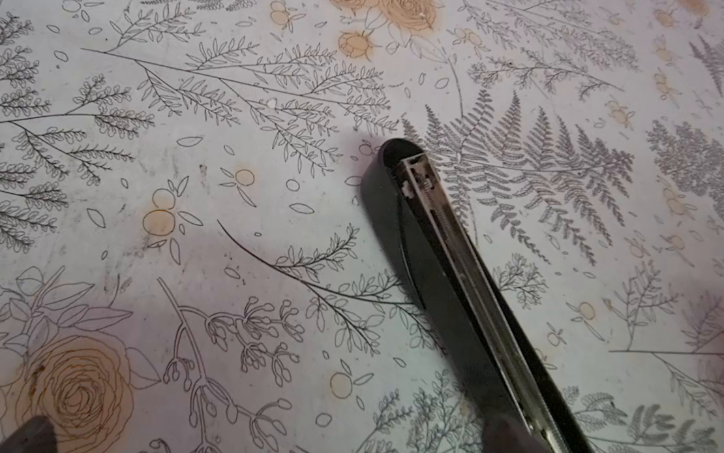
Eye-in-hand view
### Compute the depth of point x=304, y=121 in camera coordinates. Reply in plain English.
It's about 21.5 centimeters away.

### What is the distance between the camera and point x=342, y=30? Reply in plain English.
Point x=342, y=30 sits about 24.9 centimeters away.

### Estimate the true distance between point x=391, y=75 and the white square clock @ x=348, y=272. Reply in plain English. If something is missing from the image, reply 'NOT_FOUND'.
NOT_FOUND

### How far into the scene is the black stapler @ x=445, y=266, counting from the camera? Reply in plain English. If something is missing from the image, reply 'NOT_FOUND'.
18.5 centimeters from the camera.

